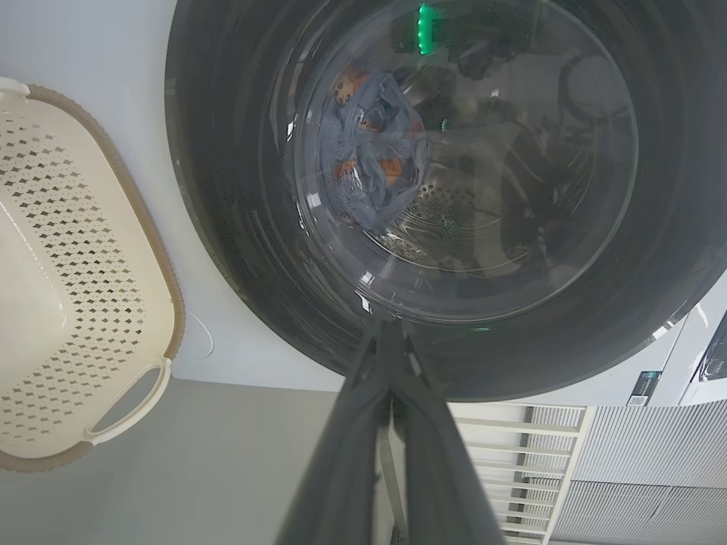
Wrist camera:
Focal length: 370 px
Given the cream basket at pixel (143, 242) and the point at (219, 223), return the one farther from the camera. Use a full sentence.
Depth comparison of the cream basket at pixel (143, 242) and the point at (219, 223): the farther is the cream basket at pixel (143, 242).
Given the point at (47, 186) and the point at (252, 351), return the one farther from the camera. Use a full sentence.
Depth comparison of the point at (47, 186) and the point at (252, 351): the farther is the point at (252, 351).
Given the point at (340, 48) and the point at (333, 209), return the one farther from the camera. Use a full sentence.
Depth comparison of the point at (340, 48) and the point at (333, 209): the farther is the point at (333, 209).
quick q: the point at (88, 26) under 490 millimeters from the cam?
Yes.
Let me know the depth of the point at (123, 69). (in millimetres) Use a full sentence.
Relative to the camera, the point at (123, 69) sits at a depth of 323 millimeters.
